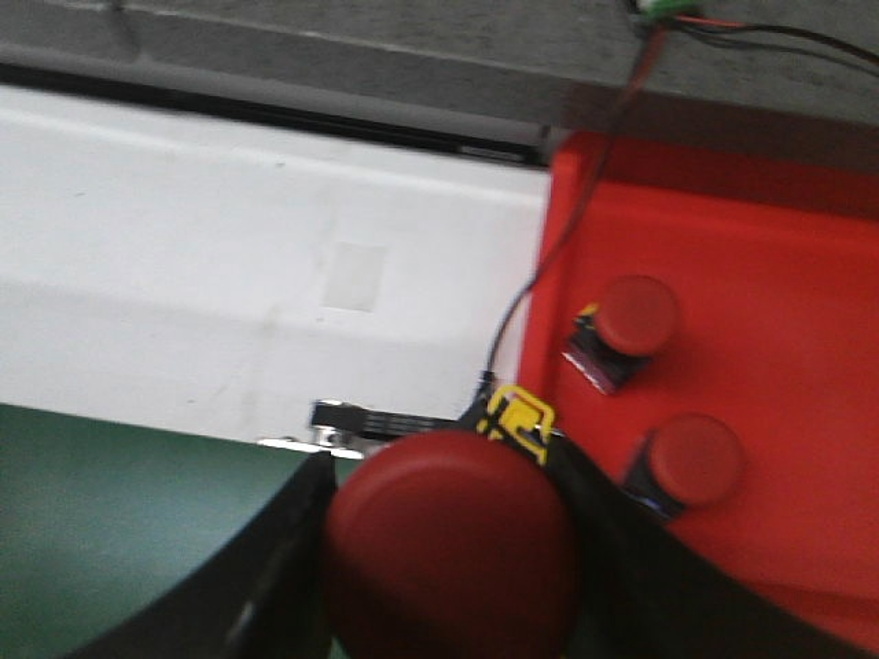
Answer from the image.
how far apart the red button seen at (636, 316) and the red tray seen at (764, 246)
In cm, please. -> Approximately 14.3 cm.
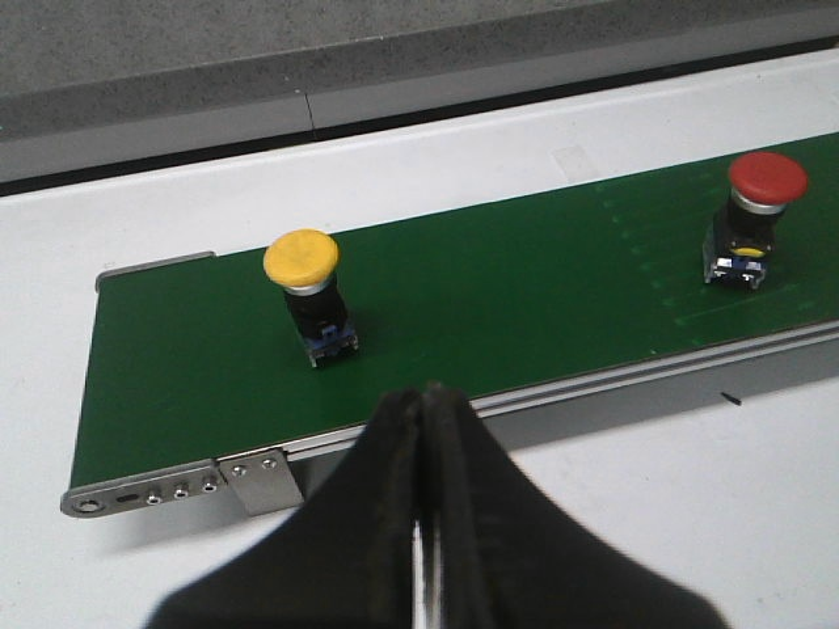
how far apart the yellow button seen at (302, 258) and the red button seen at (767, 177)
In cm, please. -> Approximately 24.7 cm.
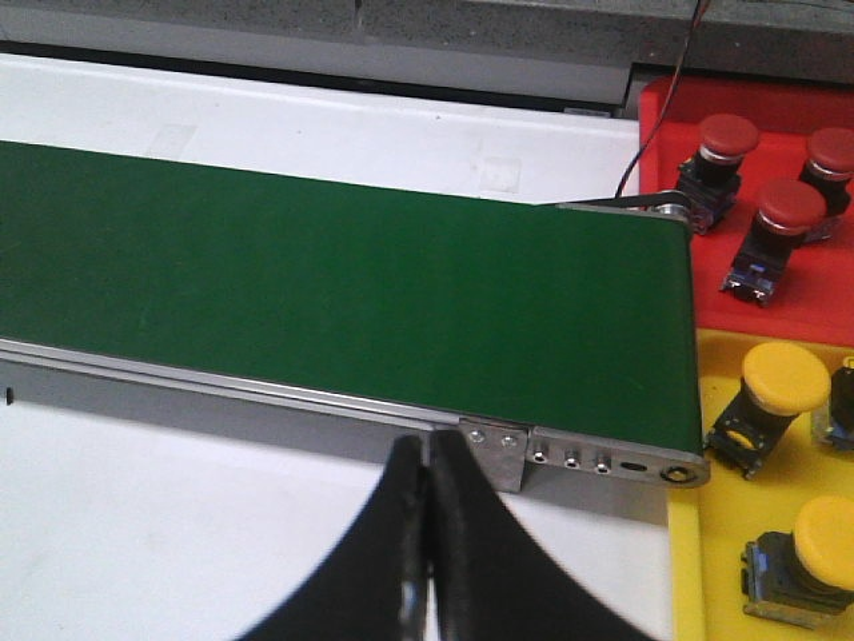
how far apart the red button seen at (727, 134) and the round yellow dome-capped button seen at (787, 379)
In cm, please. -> Approximately 18.3 cm.
